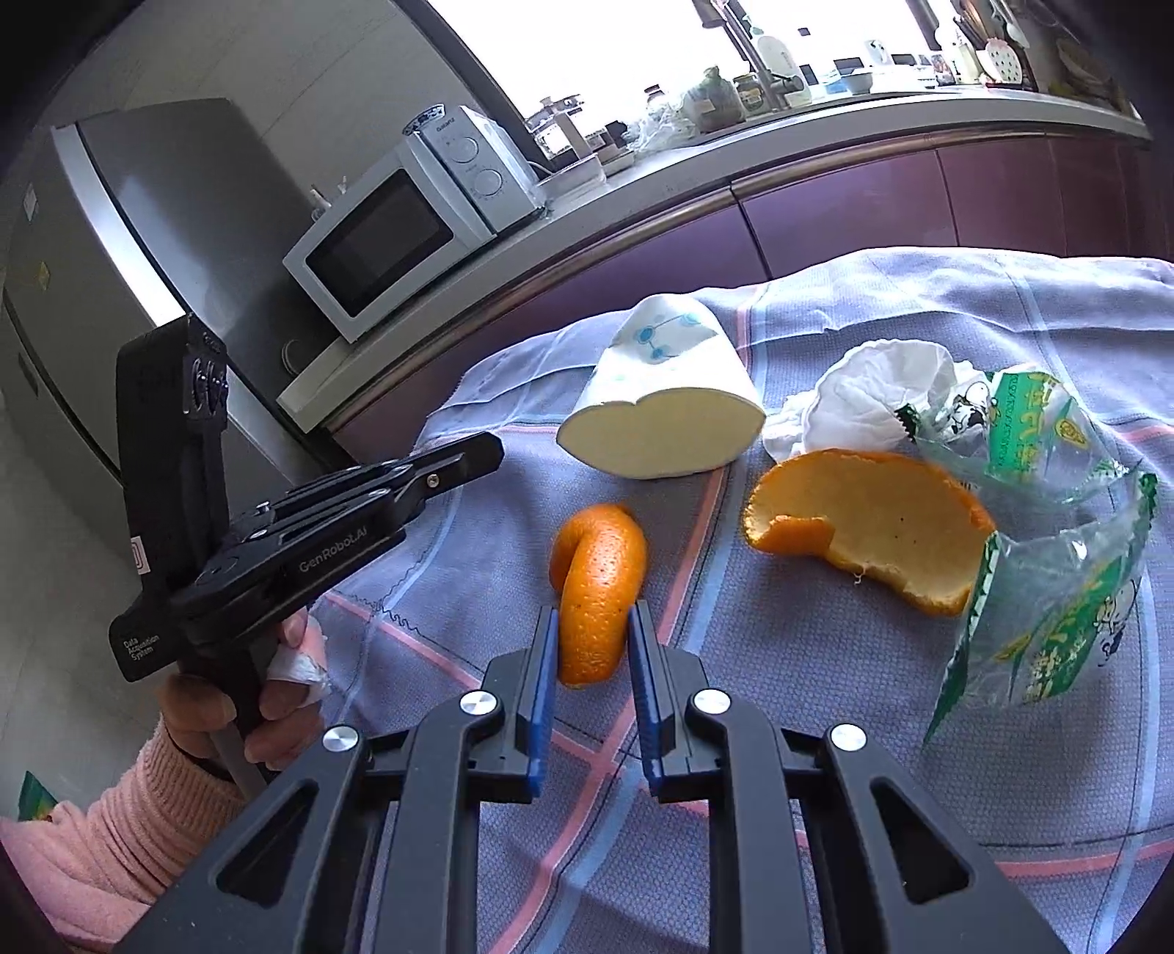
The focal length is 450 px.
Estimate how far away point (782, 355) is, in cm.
20.0
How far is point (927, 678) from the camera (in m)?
0.09
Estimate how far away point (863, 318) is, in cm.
17.6
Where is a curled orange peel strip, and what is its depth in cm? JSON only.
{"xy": [599, 579], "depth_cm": 12.5}
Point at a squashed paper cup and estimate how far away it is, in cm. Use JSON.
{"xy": [660, 410], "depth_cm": 16.4}
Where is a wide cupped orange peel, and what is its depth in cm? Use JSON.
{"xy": [866, 514], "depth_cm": 11.4}
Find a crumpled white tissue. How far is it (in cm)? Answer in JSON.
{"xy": [866, 404], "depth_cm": 11.5}
